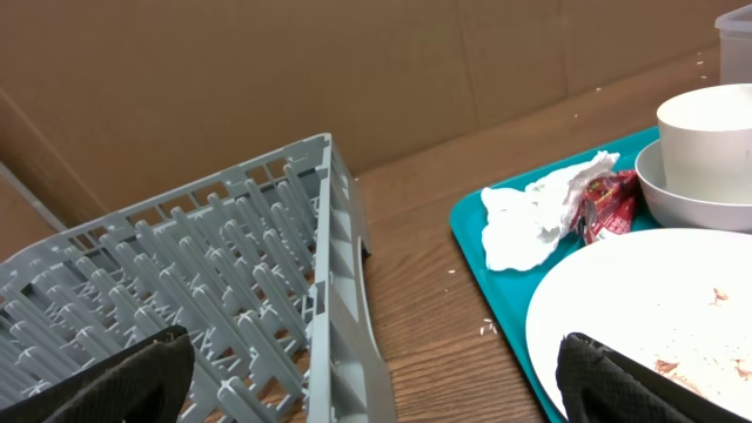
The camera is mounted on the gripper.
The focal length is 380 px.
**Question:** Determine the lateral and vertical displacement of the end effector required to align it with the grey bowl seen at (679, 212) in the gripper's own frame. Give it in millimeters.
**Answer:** Go 222 millimeters right and 49 millimeters down.

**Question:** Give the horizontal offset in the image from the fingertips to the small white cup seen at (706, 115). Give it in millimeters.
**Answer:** 237 millimeters right, approximately.

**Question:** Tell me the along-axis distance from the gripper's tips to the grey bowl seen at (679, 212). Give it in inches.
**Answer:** 7.0 inches.

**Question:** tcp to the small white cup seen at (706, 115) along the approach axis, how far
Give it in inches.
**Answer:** 8.0 inches.

